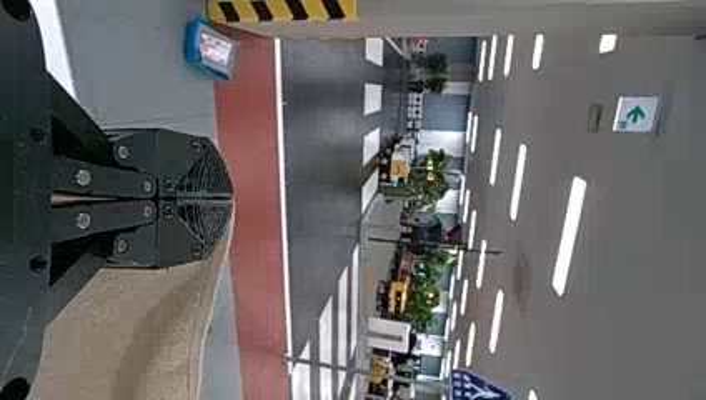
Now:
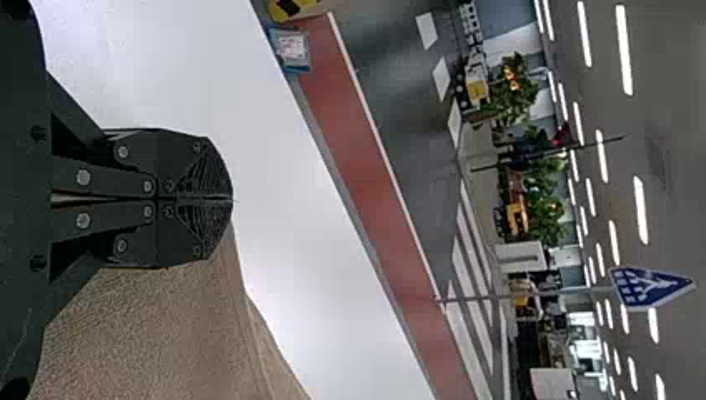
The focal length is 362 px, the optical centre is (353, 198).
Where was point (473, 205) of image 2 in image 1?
[361, 272]
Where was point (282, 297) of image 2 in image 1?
out of view
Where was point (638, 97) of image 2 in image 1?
[518, 224]
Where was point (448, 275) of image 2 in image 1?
[309, 334]
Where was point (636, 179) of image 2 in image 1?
[501, 291]
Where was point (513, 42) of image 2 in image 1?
[443, 140]
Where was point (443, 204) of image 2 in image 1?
[330, 261]
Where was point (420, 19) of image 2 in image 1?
[369, 86]
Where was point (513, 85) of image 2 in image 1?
[430, 176]
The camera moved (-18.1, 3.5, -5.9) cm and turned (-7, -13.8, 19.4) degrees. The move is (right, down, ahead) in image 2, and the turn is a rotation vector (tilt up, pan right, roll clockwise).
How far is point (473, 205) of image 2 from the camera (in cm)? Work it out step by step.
In image 1: (361, 272)
Lens distortion: small
Without the rotation = (361, 272) rotated by (7, 13.8, -19.4) degrees = (466, 208)
Disparity in x = 466 − 473 = -7 px, too small to triangulate
Depth by eye ≈ 690.7 cm
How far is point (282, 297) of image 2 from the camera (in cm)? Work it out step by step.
In image 1: out of view, so can't triangulate
Depth by eye ≈ 41.5 cm
